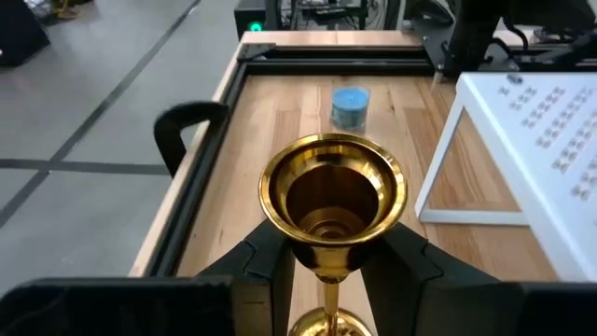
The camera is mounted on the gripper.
1. distance from camera to the spot at pixel (321, 109)?
44 centimeters.
2. Along the viewing direction, how far away is the brass holder at (333, 200)?
9 centimeters.
3. In this picture, how far from the camera is the spot at pixel (148, 105)?
It's 202 centimeters away.
4. What's the range from the camera to the spot at pixel (442, 97)?
It's 45 centimeters away.
5. I'd like to know which is nearer the camera: the spot at pixel (277, 182) or the spot at pixel (39, 272).
The closer one is the spot at pixel (277, 182).
6. does the spot at pixel (385, 288) sit closer to the lens than the spot at pixel (64, 134) does
yes
7. I'd like to know the distance between the spot at pixel (442, 97) and the brass holder at (333, 200).
roughly 43 centimeters
